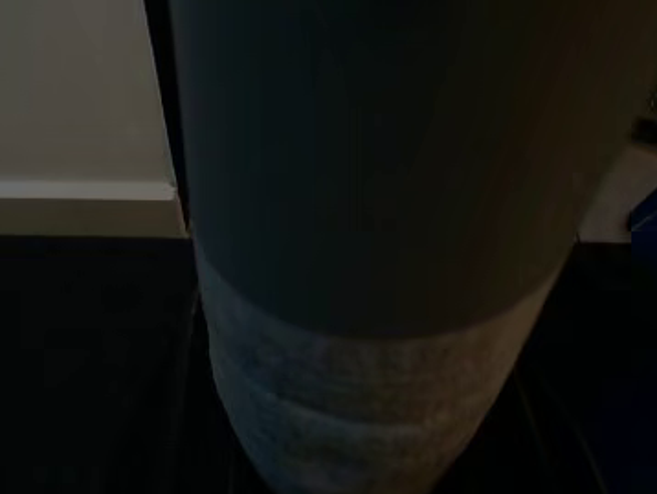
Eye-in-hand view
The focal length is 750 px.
> What depth would a depth sensor at the camera report for the spot at (224, 346)?
A. 3.6 cm B. 10.4 cm C. 6.2 cm
C
> What depth would a depth sensor at the camera report for the spot at (428, 186)?
A. 3.0 cm B. 8.2 cm C. 1.8 cm D. 5.0 cm
D
> What depth would a depth sensor at the camera report for the spot at (421, 90)?
A. 7.6 cm B. 4.5 cm
B
> What depth would a depth sensor at the camera report for the spot at (643, 131)?
A. 87.9 cm B. 46.5 cm C. 24.6 cm D. 13.0 cm
A
> What depth would a depth sensor at the camera report for the spot at (481, 386)?
A. 3.0 cm B. 6.4 cm C. 1.4 cm
B
> What depth would a depth sensor at the camera report for the spot at (487, 370)?
A. 2.8 cm B. 6.3 cm C. 9.5 cm D. 4.2 cm
B
